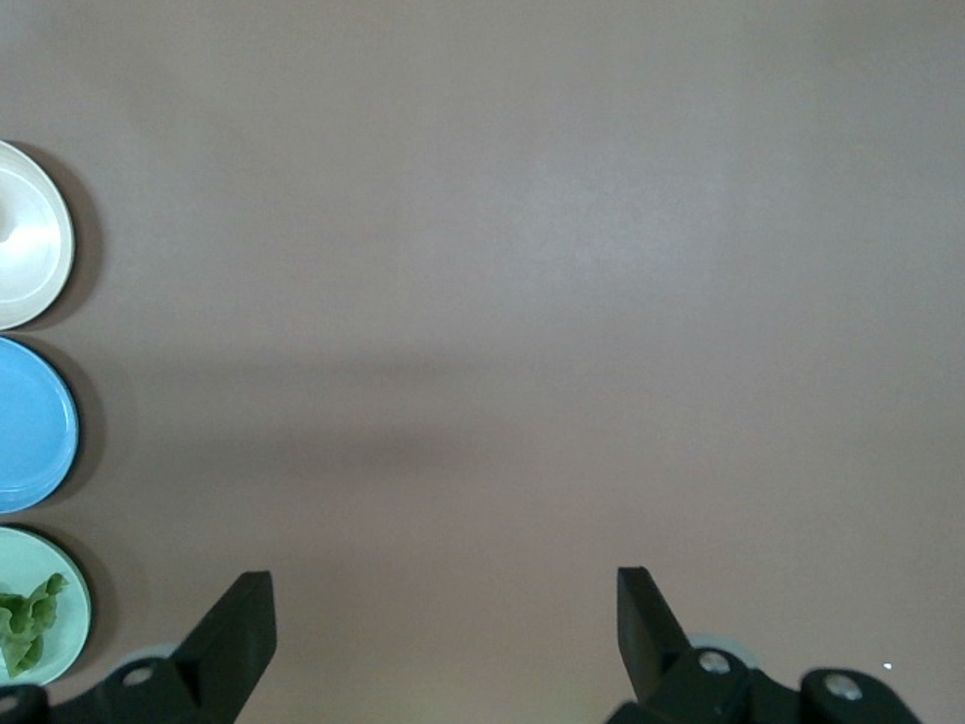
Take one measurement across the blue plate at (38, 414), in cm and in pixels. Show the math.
Real size ≈ 15.7 cm
Edges: (39, 358), (39, 501)
Apparent size = 501 - 358 = 143 px
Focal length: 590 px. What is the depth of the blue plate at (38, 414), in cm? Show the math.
Distance = focal length * real size / apparent size = 590 * 15.7 / 143 = 64.8 cm
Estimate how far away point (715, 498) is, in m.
0.64
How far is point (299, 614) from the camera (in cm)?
66.8
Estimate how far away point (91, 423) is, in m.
0.64
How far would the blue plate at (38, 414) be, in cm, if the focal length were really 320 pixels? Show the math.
Distance = focal length * real size / apparent size = 320 * 15.7 / 143 = 35.1 cm
